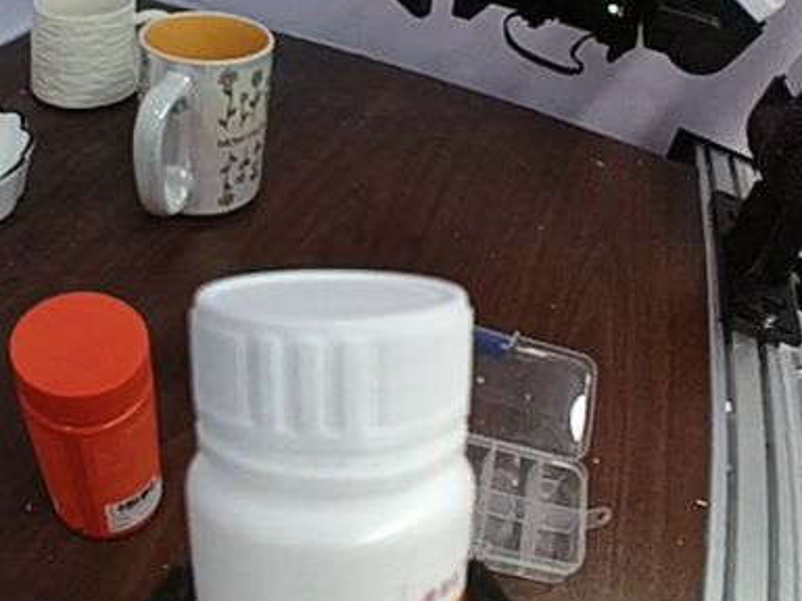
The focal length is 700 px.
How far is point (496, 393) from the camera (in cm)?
38.3
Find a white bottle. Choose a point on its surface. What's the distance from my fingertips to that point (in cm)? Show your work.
Where the fingertips would meet: pixel (328, 598), depth ~ 9.3 cm
White bottle: pixel (331, 503), depth ~ 6.2 cm
Forward = object depth - fingertip depth = 6.2 - 9.3 = -3.1 cm
Right of the fingertips ~ 0.0 cm
Down from the fingertips ~ -2.8 cm
Straight-line distance = sqrt(forward**2 + right**2 + down**2) = sqrt((-3.1)**2 + 0.0**2 + (-2.8)**2) = 4.2 cm
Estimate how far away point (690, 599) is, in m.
0.285
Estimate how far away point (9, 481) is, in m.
0.300
